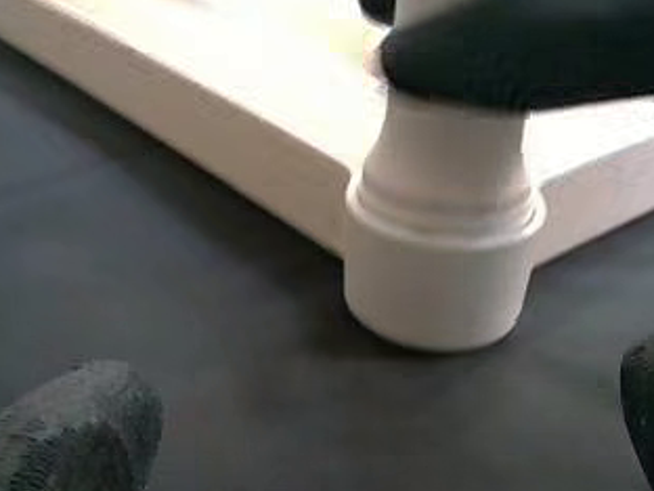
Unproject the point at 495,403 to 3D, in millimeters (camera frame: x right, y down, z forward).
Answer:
(46, 43, 229)

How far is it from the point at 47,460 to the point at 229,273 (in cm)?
20.8

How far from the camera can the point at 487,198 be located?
224 millimetres

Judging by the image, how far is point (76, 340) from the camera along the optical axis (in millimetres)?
248

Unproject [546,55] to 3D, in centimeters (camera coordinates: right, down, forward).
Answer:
(4.7, -4.0, 18.3)

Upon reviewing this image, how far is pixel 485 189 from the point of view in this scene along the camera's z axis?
0.223m

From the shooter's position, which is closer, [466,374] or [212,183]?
[466,374]

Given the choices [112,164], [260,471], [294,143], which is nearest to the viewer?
[260,471]

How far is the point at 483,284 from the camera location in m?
0.232

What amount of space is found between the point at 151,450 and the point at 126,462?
0.013 meters

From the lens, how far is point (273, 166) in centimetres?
29.5

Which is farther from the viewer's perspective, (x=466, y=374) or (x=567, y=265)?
(x=567, y=265)

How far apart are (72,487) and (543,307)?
0.216 m

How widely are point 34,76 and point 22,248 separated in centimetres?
17.2

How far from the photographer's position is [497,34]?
184 mm

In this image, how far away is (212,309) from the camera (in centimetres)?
26.3

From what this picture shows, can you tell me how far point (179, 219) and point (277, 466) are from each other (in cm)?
12.9

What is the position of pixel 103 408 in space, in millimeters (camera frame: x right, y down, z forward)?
(-23, 16, 86)

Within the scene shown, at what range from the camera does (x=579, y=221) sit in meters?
0.284

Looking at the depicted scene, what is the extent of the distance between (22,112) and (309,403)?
0.237 m

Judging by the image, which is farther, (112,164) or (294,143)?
(112,164)

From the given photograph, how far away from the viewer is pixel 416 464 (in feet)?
0.685

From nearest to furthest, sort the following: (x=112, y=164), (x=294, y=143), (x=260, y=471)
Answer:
(x=260, y=471) < (x=294, y=143) < (x=112, y=164)
